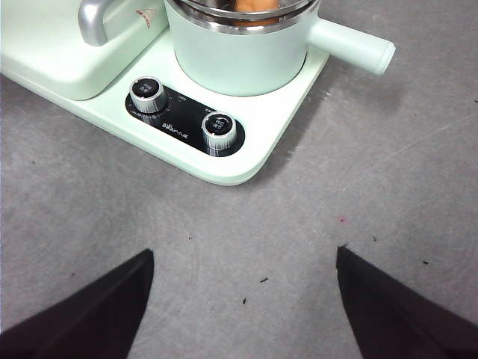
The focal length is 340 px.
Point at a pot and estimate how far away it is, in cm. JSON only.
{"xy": [236, 52], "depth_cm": 31.2}
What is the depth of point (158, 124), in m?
0.342
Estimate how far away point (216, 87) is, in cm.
36.0
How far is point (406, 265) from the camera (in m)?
0.340
